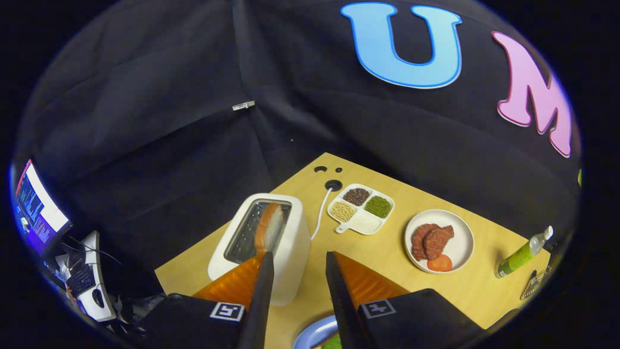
The spot at 313,39 from the meat plate at 439,240, distance? Report lengths in cm.
=> 75.8 centimeters
The divided tray at 362,208 from the spot at 158,255, distance? Report lengths in cm.
=> 101.5 centimeters
The spot at 297,258 from the spot at 313,134, distance? Report lengths in cm.
=> 64.0 centimeters
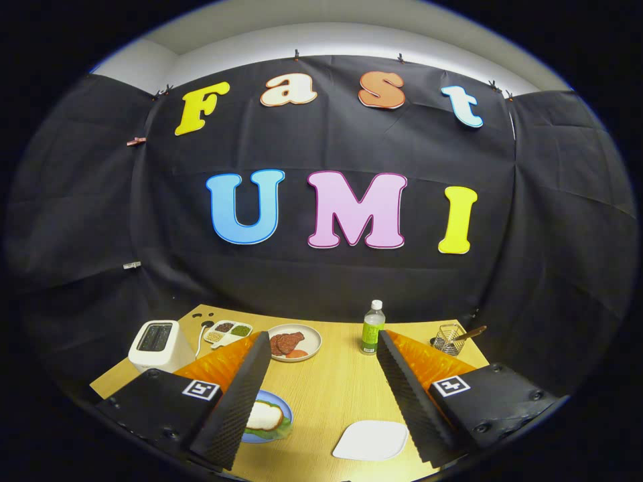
The spot at 404,197 from the wooden table at 326,395, distance? Report lengths in cm.
=> 75.9 centimeters
The spot at 340,262 from the spot at 282,106, distance? Report lengths in cm.
=> 74.7 centimeters
The spot at 353,209 from the spot at 487,300, distance? Report lengths in cm.
=> 83.2 centimeters
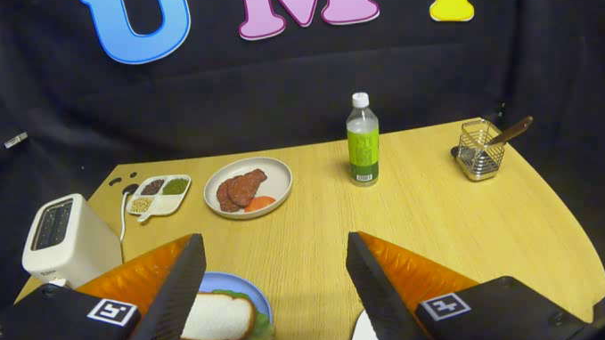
The spot at 106,12 from the green-labelled bottle at 361,141, distance? Report lengths in cm.
=> 75.7 centimeters
The spot at 453,68 from the utensil at 514,131, distance? Report lengths in cm.
=> 33.2 centimeters
The blue plate at 263,303 from the tomato slice at 261,204, distance? Report lengths in cm.
=> 25.5 centimeters
